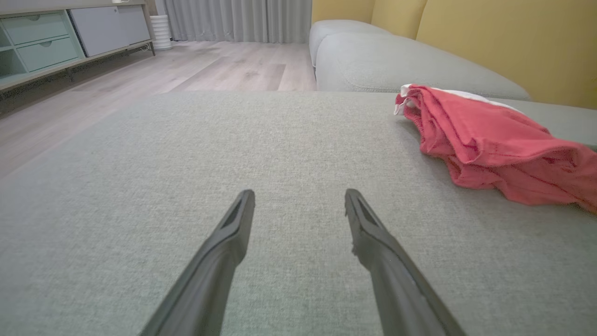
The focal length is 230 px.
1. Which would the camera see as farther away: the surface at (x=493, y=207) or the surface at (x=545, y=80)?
the surface at (x=545, y=80)
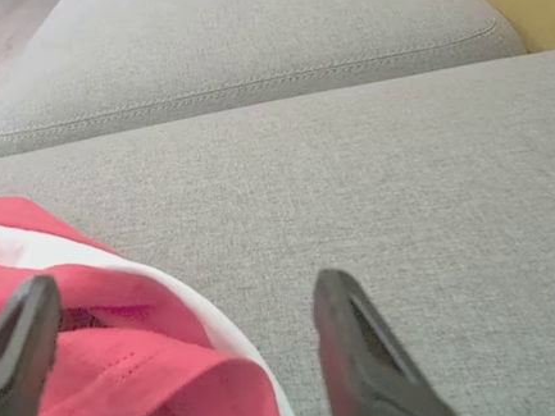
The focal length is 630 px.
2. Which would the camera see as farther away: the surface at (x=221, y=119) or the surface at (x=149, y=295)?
the surface at (x=221, y=119)
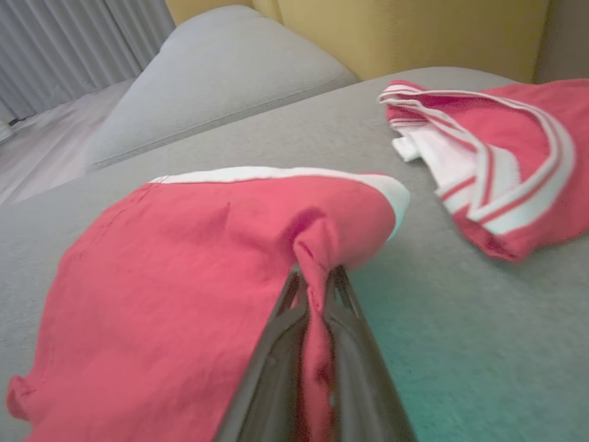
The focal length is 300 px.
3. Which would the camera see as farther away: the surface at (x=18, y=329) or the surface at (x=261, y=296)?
the surface at (x=18, y=329)
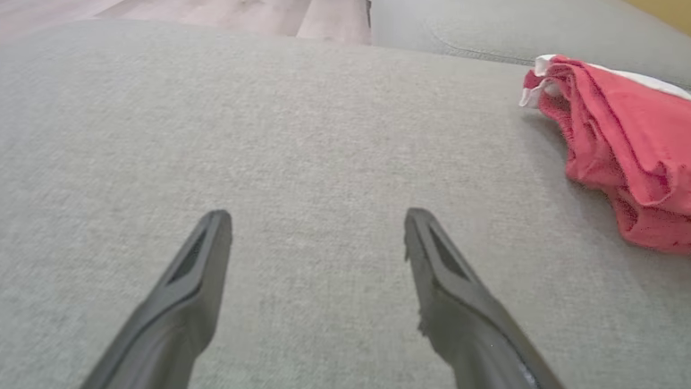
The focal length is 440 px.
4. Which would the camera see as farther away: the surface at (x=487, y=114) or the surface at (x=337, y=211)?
the surface at (x=487, y=114)
